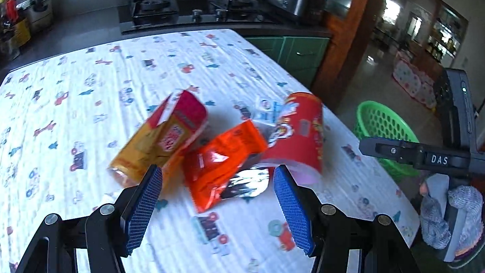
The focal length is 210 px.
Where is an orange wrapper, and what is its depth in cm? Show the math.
Location: (225, 158)
Opposite edges: (187, 187), (265, 140)
Span in pixels = √((265 − 187)² + (187 − 140)²) = 91 px
Actual span ≈ 11.2 cm
Distance = focal length × actual span ÷ span in pixels = 210 × 11.2 ÷ 91 = 25.8 cm
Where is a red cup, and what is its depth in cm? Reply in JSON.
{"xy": [302, 133], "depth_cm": 21.7}
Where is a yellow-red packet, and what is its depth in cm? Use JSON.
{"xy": [163, 140], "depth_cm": 22.1}
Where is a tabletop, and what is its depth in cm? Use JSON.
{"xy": [82, 86], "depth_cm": 36.9}
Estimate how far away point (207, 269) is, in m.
0.176
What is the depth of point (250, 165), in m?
0.225
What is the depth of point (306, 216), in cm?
7.2
